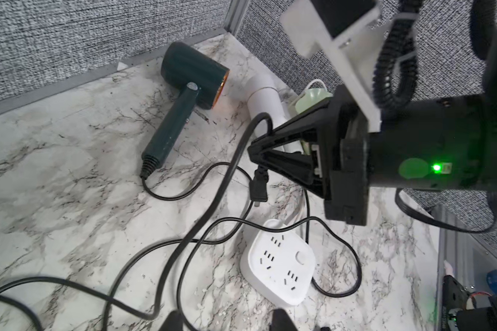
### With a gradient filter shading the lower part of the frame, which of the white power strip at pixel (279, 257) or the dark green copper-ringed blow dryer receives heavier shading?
the white power strip

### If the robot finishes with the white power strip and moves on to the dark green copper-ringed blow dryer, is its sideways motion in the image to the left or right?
left

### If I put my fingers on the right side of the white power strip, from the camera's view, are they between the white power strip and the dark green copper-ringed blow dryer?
no

